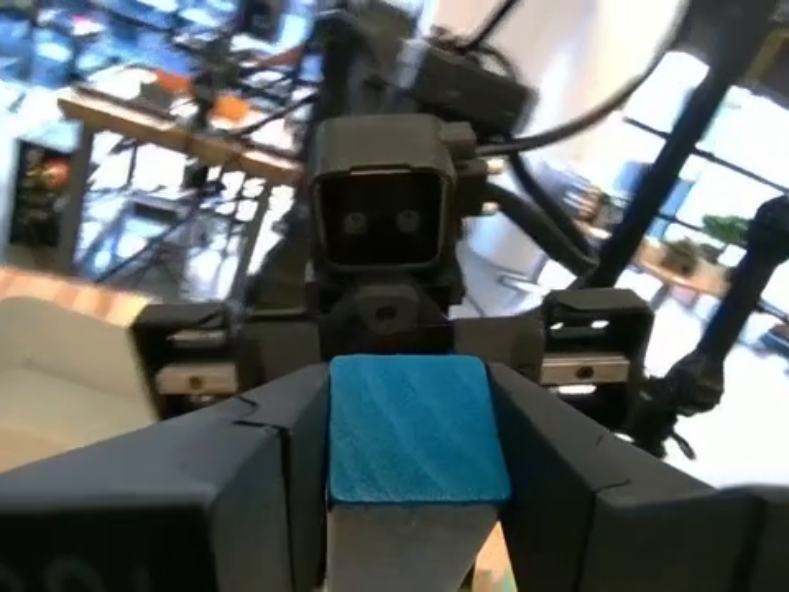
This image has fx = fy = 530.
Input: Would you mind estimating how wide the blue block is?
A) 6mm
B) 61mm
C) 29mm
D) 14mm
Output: C
